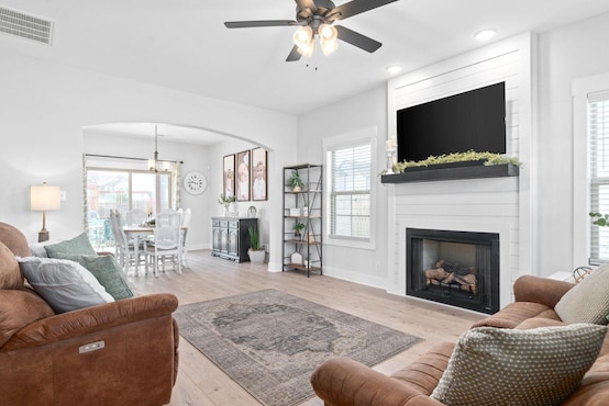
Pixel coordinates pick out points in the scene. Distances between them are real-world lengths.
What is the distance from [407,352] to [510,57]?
9.96 ft

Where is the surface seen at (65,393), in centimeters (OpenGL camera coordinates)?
(-114, -92, -166)

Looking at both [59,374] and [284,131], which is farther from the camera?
[284,131]

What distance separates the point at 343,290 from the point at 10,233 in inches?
140

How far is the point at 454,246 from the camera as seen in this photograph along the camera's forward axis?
396 centimetres

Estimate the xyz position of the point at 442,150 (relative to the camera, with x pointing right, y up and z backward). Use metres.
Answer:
(1.61, 0.61, -3.87)

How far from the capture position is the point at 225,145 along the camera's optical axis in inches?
343

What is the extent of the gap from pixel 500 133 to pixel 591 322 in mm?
2210

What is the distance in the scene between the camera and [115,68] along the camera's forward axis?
4.15 m

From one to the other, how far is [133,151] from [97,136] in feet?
2.57

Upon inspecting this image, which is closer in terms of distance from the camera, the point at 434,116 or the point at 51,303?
the point at 51,303

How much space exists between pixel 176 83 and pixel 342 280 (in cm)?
373

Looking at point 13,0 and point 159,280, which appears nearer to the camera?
point 13,0

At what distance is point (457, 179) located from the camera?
3.62 m

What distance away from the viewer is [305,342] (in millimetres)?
2859

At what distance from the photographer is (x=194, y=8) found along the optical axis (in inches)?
114

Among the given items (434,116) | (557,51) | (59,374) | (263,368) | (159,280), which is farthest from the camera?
(159,280)

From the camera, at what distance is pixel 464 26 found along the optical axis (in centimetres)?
314

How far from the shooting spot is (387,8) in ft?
9.29

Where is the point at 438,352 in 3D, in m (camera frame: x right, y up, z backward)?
(0.64, -0.72, -1.59)

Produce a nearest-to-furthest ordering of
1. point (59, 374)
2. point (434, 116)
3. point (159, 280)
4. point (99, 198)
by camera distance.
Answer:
1. point (59, 374)
2. point (434, 116)
3. point (159, 280)
4. point (99, 198)

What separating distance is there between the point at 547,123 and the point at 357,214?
2.67 m

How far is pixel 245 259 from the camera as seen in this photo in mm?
7157
